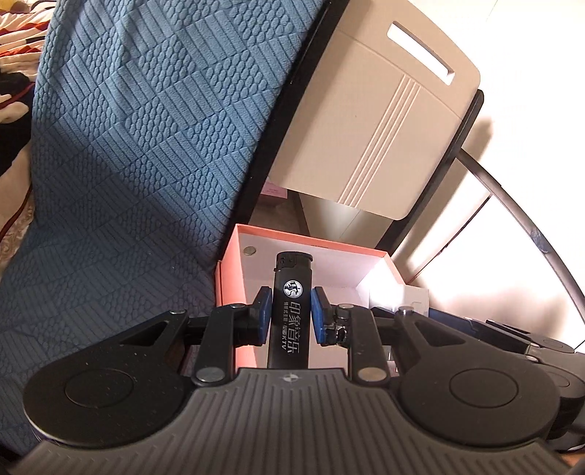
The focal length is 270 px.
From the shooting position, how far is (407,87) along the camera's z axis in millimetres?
344

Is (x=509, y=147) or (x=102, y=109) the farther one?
(x=509, y=147)

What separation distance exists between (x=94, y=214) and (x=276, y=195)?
983 mm

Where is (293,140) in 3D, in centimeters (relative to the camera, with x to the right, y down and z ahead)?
(0.3, -11.8, 35.5)

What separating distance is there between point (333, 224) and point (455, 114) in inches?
27.75

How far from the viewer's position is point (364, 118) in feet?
1.18

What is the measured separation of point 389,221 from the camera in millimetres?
579

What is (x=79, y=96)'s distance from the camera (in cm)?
24.6

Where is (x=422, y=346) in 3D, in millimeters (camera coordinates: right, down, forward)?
(39, 35, 69)

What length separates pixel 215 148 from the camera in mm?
340

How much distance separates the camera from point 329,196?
0.43 m

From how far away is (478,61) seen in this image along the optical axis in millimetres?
509

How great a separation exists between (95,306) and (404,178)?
0.53 metres

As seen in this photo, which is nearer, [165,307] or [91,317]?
[91,317]

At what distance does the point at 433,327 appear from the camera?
0.08 m

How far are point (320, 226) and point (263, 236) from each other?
2.480 feet

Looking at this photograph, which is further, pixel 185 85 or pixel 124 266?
pixel 124 266

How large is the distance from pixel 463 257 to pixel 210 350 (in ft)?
1.89

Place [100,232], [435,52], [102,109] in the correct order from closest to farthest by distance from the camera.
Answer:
[102,109], [435,52], [100,232]

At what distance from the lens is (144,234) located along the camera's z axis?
403 mm

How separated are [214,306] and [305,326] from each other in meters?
0.29

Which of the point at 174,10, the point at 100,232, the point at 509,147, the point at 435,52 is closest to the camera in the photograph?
the point at 174,10

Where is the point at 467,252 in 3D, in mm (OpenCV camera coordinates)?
(369, 51, 489)
